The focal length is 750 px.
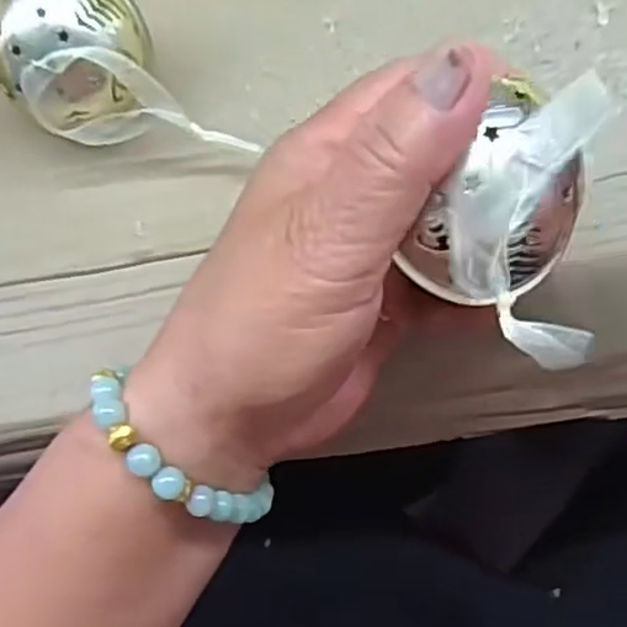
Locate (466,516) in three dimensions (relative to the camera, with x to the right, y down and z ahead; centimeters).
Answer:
(18.2, 24.4, 85.4)

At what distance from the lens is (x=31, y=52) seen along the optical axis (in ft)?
0.92

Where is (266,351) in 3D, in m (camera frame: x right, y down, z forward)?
(-0.011, 0.011, 0.187)

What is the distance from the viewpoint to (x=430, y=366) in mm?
279

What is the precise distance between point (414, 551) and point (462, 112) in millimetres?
331

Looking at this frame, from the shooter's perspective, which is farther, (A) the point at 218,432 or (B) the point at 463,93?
(A) the point at 218,432

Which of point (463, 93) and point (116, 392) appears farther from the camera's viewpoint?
point (116, 392)

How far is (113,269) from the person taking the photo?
0.30 m

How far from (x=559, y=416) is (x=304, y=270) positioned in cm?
15.3

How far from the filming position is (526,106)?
0.19 m

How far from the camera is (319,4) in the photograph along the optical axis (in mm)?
333

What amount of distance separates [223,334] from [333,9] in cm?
19.4

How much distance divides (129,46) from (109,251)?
0.07m

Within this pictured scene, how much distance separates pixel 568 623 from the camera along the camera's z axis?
1.340 feet

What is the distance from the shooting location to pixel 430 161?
17.6 cm

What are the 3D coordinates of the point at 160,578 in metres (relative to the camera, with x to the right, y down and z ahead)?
(-0.048, 0.083, 0.224)

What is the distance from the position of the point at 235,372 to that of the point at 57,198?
0.526ft

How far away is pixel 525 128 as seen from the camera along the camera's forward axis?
18.6 cm

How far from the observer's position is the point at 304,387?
195 mm
